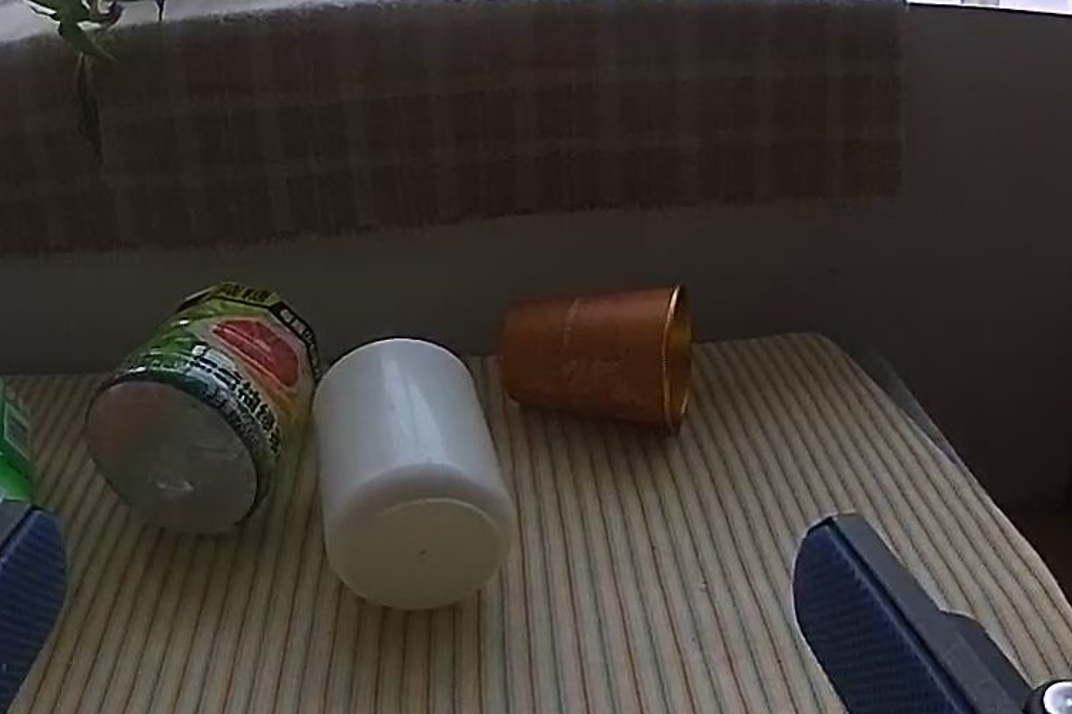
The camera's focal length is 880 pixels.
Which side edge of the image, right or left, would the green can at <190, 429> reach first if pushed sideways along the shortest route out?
left
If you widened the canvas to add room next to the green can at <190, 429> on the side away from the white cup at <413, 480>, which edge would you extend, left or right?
left
